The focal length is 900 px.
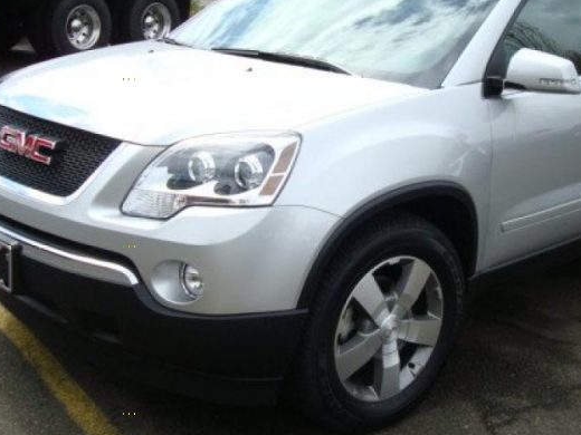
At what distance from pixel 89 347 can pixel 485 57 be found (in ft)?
6.04

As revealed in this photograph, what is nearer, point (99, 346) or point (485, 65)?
point (99, 346)

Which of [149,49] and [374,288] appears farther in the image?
[149,49]

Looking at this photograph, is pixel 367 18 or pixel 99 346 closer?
pixel 99 346

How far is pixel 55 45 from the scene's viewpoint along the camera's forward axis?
11385 millimetres

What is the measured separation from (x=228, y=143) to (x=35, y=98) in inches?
34.6

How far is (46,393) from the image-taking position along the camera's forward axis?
11.4ft

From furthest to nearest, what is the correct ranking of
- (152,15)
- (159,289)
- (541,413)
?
(152,15) > (541,413) > (159,289)

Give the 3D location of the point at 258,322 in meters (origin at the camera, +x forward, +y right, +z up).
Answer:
(2.78, -0.10, -0.32)

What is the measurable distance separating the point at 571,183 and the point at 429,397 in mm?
1149

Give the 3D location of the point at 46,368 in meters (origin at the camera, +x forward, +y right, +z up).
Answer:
(3.65, -0.96, -0.60)

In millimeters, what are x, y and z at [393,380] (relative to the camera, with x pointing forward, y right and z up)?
(3286, 377, -596)

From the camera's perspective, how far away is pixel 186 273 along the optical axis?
279cm

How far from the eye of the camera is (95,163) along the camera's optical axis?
2.96m

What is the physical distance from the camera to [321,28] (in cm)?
383

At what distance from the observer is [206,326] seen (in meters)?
2.76

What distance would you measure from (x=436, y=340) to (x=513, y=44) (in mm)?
1271

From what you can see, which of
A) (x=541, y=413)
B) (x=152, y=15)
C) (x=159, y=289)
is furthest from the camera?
(x=152, y=15)

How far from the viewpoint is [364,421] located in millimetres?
3217

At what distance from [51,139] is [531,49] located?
1901mm

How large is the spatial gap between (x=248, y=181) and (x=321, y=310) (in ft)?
1.60

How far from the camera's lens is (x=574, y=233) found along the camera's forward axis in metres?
4.06

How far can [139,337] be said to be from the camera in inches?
112
